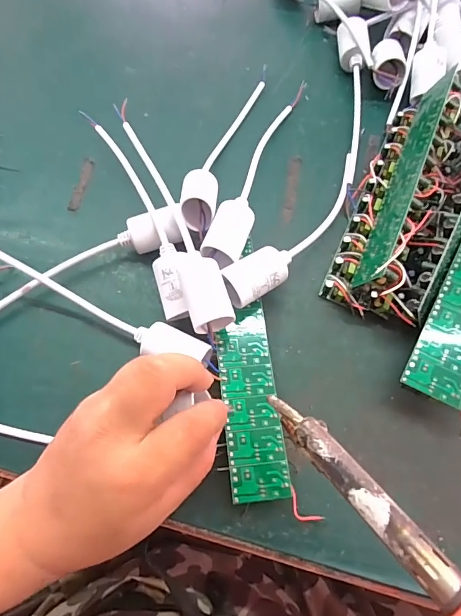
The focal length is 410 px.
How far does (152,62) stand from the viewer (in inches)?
16.90

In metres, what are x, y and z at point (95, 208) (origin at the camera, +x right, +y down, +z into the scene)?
(-0.115, -0.085, 0.344)

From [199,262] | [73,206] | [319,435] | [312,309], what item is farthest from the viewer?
[73,206]

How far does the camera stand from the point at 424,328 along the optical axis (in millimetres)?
273

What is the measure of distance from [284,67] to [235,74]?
5.0cm

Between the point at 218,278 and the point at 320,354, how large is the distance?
94mm

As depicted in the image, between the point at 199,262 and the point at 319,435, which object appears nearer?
the point at 319,435

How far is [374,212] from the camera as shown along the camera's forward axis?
322 millimetres

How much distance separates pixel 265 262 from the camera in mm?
279

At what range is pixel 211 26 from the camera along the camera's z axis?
0.450 metres

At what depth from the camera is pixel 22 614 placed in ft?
1.115

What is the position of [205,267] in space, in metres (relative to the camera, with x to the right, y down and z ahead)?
(-0.017, -0.027, 0.270)

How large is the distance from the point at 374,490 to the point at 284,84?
0.371 m

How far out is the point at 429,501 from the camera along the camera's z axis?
0.256 m

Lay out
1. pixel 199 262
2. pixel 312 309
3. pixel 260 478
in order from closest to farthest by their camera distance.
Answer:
pixel 260 478, pixel 199 262, pixel 312 309

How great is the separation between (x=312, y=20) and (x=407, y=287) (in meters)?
0.333

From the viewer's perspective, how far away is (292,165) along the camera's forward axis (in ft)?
1.172

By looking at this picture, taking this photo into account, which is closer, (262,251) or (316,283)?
(262,251)

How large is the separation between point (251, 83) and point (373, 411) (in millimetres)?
323

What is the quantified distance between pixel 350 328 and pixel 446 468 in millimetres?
108

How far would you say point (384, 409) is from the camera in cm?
27.9

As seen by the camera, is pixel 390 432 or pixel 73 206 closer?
pixel 390 432

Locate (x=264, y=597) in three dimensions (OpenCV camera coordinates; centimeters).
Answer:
(2.7, 23.3, 32.7)
